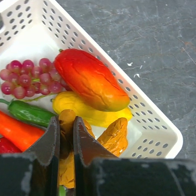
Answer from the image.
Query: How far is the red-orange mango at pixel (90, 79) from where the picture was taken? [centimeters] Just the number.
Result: 22.2
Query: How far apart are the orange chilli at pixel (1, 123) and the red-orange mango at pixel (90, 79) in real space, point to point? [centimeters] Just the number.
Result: 13.7
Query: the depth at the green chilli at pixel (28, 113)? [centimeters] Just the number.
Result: 24.8
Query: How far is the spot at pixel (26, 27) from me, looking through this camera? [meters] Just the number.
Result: 0.277
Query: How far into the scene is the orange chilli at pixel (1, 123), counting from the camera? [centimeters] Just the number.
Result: 23.1
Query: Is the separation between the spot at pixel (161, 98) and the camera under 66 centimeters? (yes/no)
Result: Yes.
